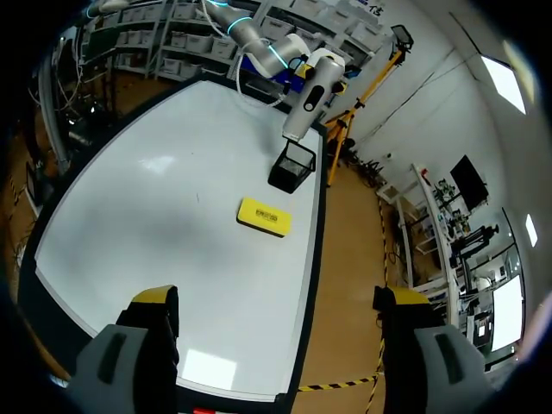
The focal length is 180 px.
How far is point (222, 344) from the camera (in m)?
0.227
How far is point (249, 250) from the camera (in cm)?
33.7
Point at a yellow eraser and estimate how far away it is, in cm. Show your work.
Pixel: (255, 215)
Edge pixels: (240, 208), (290, 227)
Size in pixels = √((290 − 240)² + (227 − 208)²) = 53 px
Real size ≈ 10.8 cm
Depth = focal length × real size ÷ size in pixels = 180 × 10.8 ÷ 53 = 36.7 cm
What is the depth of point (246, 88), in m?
0.669
